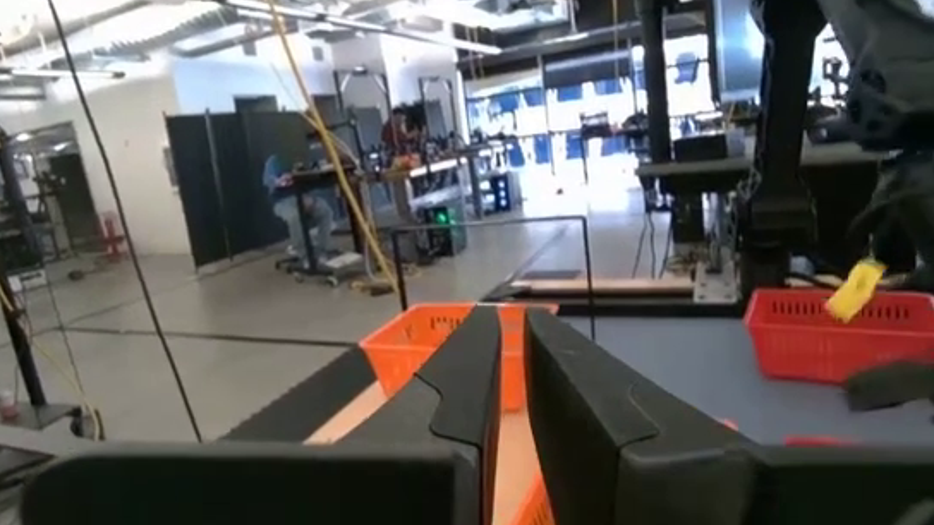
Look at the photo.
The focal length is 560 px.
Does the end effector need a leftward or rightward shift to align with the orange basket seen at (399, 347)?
Left, judging by the image.
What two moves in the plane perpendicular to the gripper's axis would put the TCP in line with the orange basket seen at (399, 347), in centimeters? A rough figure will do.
Shift 6 centimeters left and 20 centimeters down.
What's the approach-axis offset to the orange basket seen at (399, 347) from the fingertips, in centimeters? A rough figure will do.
Approx. 33 centimeters.
